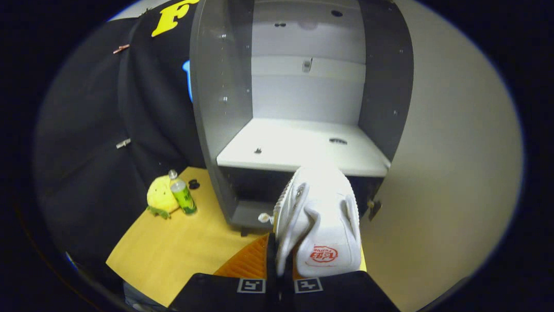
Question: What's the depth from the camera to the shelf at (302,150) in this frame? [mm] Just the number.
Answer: 334

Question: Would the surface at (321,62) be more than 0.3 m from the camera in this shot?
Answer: yes

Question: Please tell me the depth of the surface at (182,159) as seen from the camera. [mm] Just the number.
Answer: 792

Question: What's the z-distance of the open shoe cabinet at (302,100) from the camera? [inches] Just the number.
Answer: 18.6

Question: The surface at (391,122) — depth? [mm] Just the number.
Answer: 284

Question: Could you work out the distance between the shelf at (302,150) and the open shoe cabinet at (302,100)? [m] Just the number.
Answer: 0.225

